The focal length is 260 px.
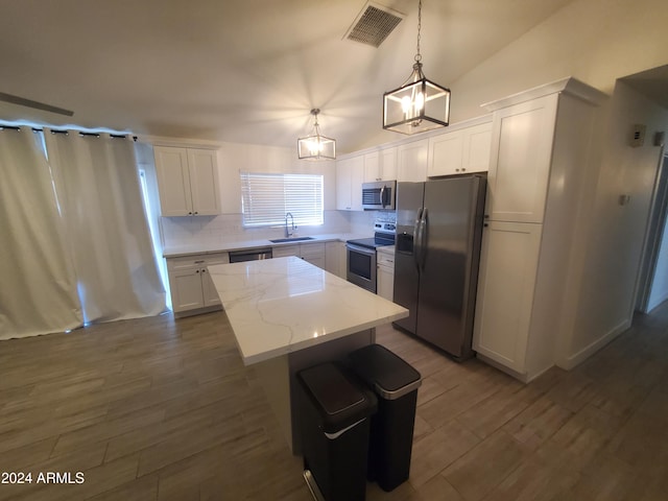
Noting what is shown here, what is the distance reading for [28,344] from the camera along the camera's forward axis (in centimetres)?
288

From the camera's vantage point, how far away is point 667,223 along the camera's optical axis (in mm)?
3363

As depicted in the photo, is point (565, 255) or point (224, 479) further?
point (565, 255)

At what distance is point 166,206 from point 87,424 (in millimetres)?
2436

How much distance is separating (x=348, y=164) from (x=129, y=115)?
3.00 m

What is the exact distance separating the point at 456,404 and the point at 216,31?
3.41 metres

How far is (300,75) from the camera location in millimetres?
2652

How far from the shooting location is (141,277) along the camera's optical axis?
351cm

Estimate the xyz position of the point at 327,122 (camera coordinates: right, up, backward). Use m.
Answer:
(-0.10, 1.83, -3.72)

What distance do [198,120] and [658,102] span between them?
4.74m

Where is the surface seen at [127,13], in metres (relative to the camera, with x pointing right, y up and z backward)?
(-1.40, 1.62, -1.77)

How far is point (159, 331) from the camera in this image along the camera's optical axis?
10.4ft

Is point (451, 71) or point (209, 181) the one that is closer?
point (451, 71)

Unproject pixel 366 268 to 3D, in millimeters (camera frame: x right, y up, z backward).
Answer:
(474, -263, -3740)

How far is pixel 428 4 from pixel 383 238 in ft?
8.54

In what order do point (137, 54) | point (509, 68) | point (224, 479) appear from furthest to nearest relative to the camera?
point (509, 68), point (137, 54), point (224, 479)

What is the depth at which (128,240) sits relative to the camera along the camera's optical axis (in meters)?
3.38

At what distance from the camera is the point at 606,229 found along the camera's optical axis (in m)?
2.36

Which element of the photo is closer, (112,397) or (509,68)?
(112,397)

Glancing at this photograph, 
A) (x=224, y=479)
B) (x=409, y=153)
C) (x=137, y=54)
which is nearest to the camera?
(x=224, y=479)

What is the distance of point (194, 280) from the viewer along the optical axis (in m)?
3.45

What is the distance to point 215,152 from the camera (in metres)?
3.60

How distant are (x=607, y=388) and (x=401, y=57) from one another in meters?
3.51
